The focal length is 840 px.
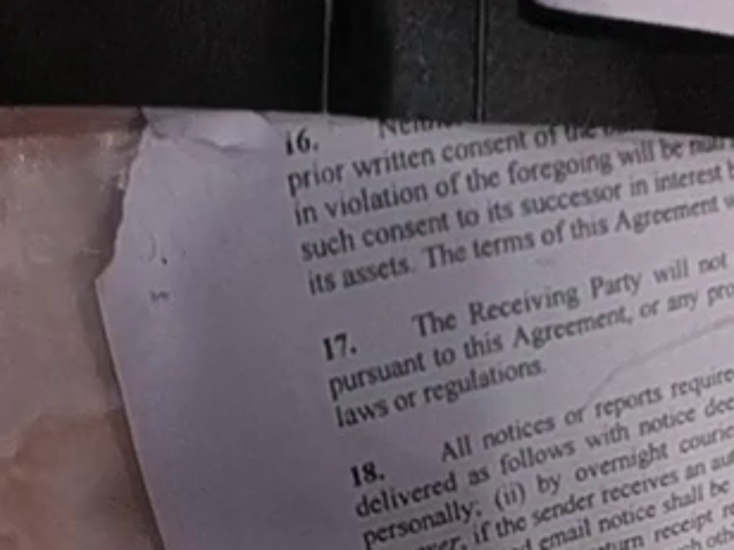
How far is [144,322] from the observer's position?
0.102 m

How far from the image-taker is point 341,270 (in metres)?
0.105

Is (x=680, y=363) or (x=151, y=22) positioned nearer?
(x=151, y=22)

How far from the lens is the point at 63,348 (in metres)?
0.101

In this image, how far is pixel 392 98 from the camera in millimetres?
96

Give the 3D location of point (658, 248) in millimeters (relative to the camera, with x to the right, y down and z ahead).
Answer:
(40, -4, 111)

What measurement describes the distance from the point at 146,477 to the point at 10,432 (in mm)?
19

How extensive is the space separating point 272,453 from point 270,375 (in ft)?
0.034

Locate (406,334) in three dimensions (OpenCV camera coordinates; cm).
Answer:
(0.5, 0.8, 10.7)

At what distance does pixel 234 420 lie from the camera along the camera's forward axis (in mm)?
105

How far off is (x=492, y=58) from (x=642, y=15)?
0.069 ft

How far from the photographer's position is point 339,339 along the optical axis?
0.348 feet

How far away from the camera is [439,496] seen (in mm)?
110

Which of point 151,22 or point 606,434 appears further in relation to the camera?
point 606,434

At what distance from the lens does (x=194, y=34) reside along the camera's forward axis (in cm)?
9.2

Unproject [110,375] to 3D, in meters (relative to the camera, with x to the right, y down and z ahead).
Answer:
(-0.032, 0.012, 0.102)

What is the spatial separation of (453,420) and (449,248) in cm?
2.3

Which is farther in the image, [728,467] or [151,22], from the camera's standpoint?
[728,467]

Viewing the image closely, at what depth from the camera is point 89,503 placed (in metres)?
0.103

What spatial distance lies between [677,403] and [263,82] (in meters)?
0.072
